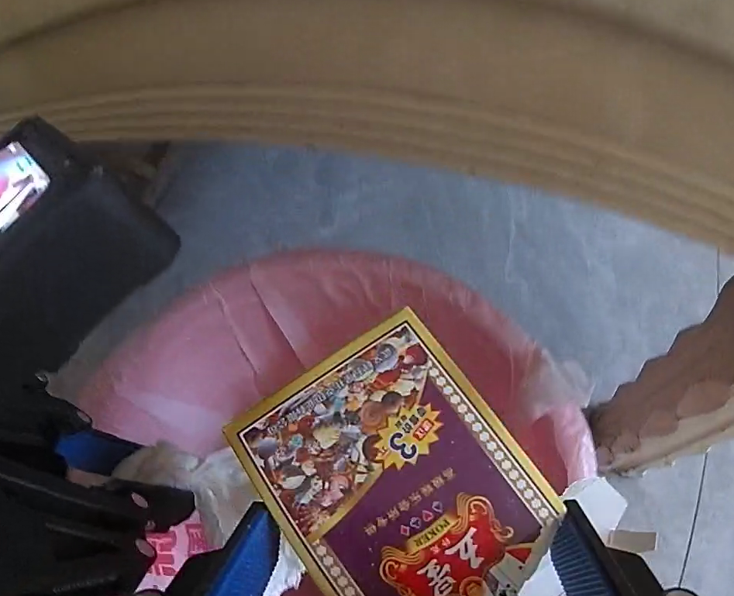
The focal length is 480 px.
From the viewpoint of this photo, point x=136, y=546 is 114 mm away.
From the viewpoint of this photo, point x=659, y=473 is 407 mm away.
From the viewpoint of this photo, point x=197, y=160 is 709 mm away.
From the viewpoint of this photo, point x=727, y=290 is 221 mm away.
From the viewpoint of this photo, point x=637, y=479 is 408 mm away.
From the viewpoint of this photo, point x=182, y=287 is 591 mm away.
